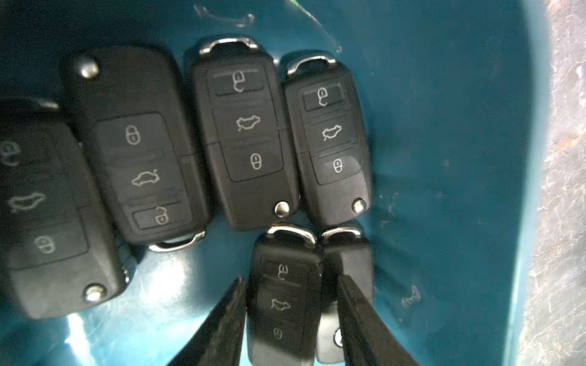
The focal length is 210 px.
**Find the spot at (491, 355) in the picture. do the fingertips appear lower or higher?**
Higher

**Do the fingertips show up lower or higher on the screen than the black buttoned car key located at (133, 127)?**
Lower

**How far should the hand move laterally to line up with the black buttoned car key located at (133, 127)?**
Left 52 mm

